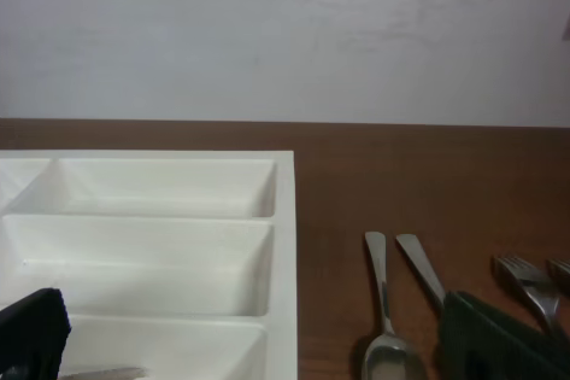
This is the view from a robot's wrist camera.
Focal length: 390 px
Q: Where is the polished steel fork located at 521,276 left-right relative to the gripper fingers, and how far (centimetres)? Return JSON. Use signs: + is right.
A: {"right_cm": 21.7}
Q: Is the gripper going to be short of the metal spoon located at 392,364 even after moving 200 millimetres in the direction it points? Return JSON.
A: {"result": false}
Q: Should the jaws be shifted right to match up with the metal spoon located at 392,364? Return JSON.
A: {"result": true}
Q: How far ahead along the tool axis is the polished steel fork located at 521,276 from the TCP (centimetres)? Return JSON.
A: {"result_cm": 17.5}
